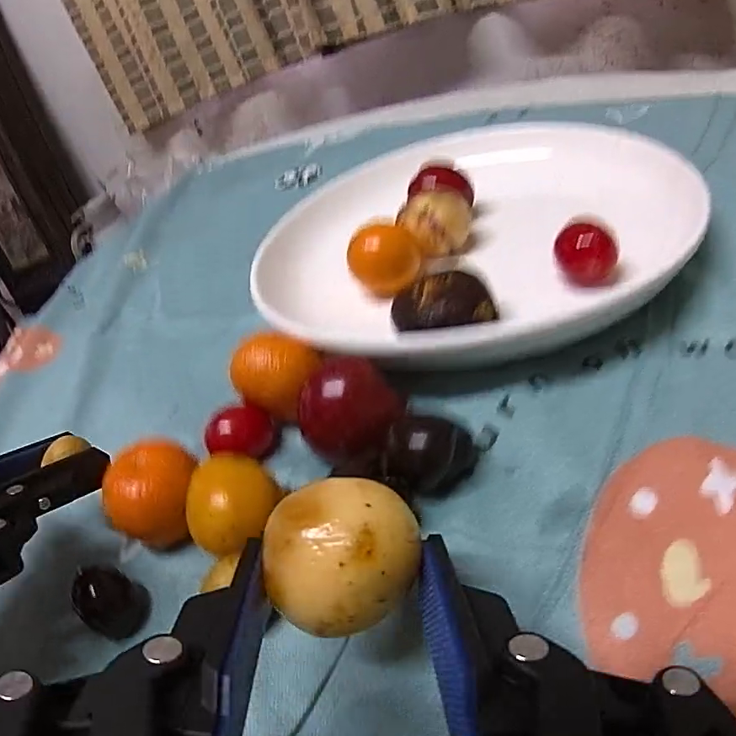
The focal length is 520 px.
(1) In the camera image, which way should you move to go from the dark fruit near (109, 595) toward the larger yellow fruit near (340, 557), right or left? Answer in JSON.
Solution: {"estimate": "right"}
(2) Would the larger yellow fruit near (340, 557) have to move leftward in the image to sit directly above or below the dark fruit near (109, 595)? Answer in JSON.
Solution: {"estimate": "yes"}
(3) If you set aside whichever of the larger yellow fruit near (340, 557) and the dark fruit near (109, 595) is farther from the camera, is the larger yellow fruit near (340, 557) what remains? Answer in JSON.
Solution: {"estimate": "yes"}
